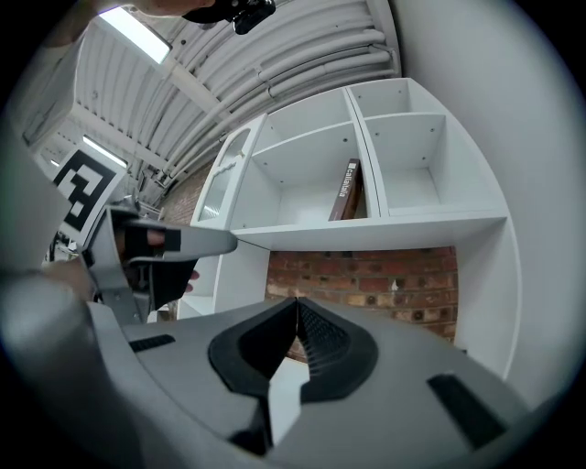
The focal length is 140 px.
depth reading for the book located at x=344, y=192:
353mm
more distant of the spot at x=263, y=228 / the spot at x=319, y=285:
the spot at x=319, y=285
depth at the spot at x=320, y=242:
385mm
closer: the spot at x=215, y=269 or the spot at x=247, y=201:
the spot at x=247, y=201
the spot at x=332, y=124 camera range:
584mm
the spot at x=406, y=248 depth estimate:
381mm
